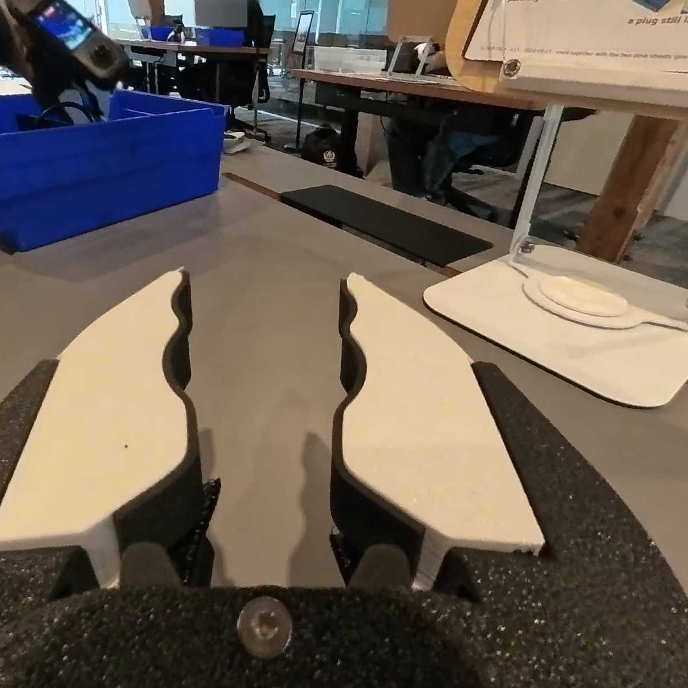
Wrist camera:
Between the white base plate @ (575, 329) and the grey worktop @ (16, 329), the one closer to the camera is the grey worktop.
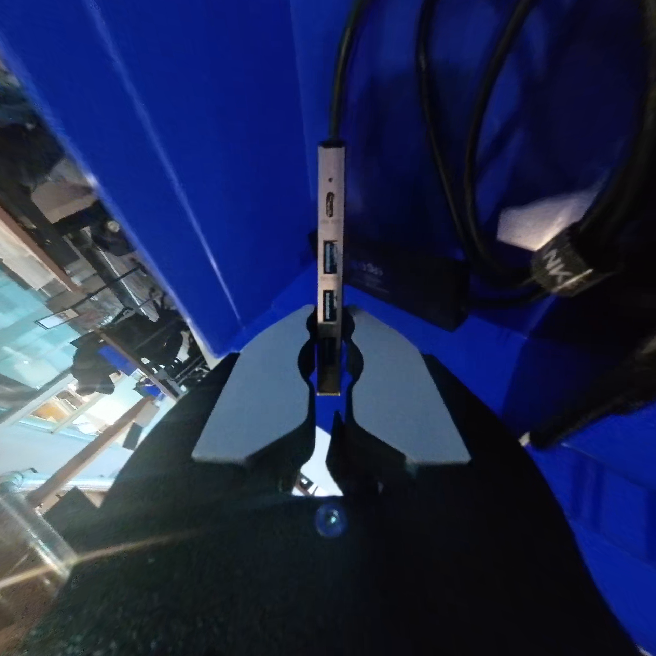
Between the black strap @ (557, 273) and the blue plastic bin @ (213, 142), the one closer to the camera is the black strap.
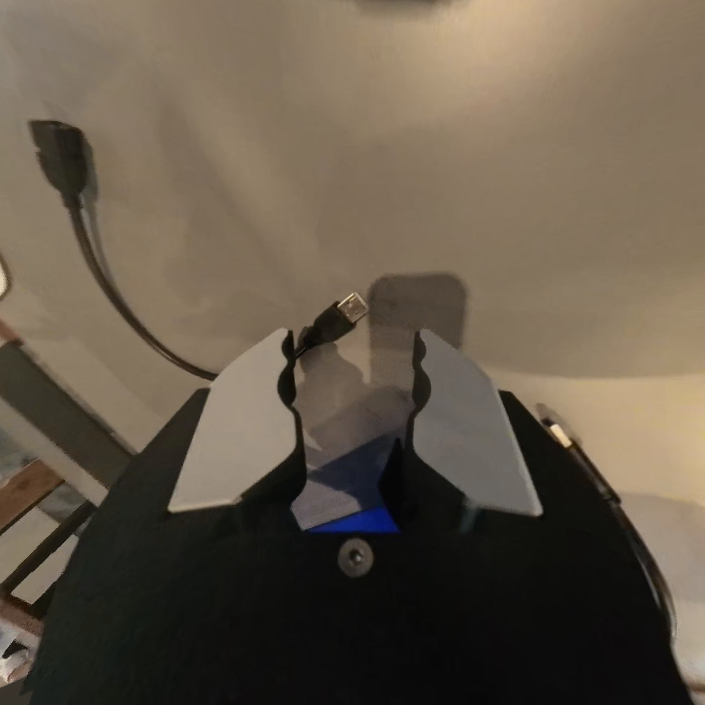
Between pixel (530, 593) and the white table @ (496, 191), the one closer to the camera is pixel (530, 593).
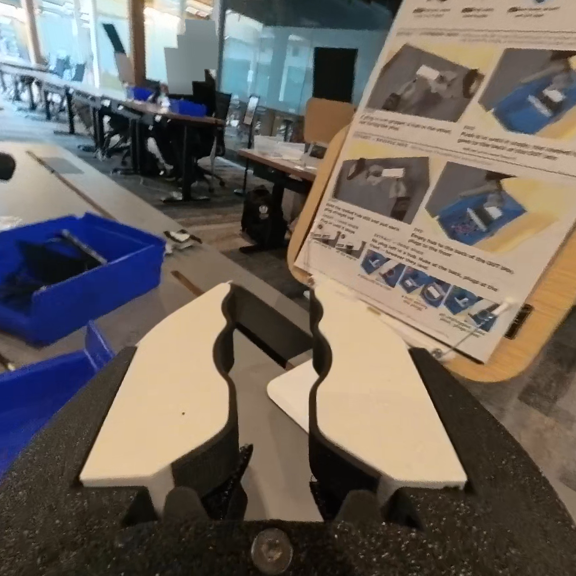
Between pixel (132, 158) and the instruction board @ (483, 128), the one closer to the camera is the instruction board @ (483, 128).
